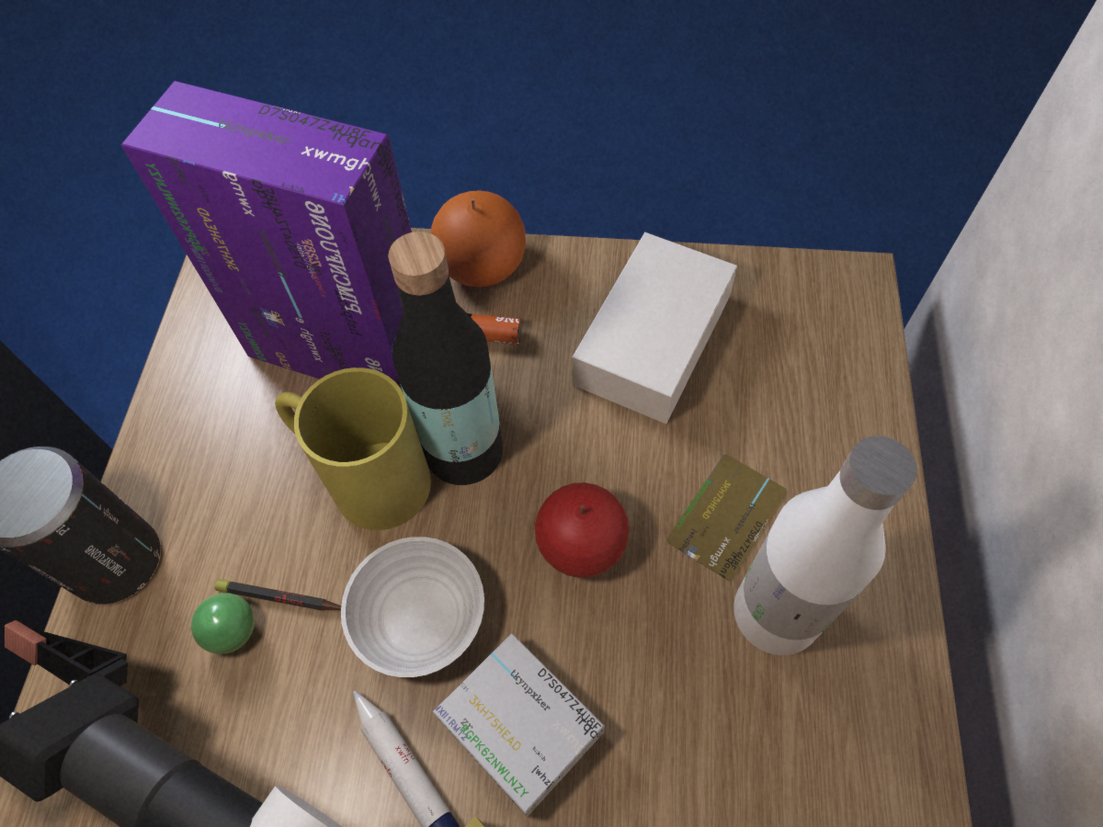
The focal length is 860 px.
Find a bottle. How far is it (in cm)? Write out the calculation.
Location: (823, 549)
Opposite edges: (785, 505), (869, 583)
Span in the image = sqrt((869 - 785)^2 + (583 - 505)^2) = 115 px
True span: about 5.9 cm
Depth = focal length * true span / span in the image = 860 * 5.9 / 115 = 44.1 cm
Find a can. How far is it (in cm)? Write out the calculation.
Location: (73, 527)
Opposite edges: (42, 574), (99, 480)
Span in the image = sqrt((99 - 42)^2 + (574 - 480)^2) = 110 px
True span: about 6.7 cm
Depth = focal length * true span / span in the image = 860 * 6.7 / 110 = 52.4 cm
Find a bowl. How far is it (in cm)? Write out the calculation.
Location: (412, 606)
Opposite edges: (341, 606), (483, 606)
Span in the image = 483 - 341 = 142 px
True span: about 9.5 cm
Depth = focal length * true span / span in the image = 860 * 9.5 / 142 = 57.5 cm
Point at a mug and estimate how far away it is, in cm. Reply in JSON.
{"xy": [358, 431], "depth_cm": 63.5}
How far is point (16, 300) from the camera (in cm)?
153.3
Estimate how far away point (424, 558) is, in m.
0.599
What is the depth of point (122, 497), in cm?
64.5
